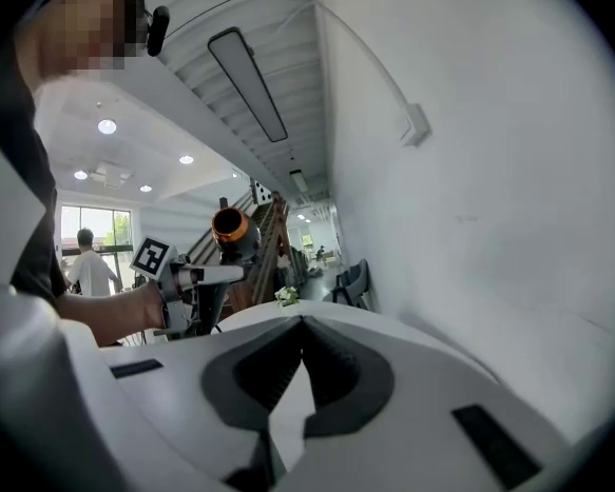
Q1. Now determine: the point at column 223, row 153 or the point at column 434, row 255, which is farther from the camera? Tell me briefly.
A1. The farther one is the point at column 223, row 153.

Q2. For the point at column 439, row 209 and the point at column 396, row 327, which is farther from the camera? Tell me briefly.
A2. Looks like the point at column 396, row 327.

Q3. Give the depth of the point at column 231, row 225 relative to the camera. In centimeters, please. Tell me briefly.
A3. Around 23.2 centimeters.

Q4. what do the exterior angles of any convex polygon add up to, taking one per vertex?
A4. They always add up to 360 degrees.

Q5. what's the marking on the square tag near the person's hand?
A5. It's a blocky black-and-white pattern, like a fiducial marker.

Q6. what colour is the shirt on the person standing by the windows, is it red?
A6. White

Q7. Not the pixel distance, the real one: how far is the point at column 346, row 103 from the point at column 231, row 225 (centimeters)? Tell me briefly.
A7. Approximately 104.7 centimeters.

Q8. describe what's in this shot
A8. A wide-angle view across a pale table, with dark gripper fingers in front, someone at the left holding a device near a dark cylinder with an orange rim, and stairs and chairs further back.

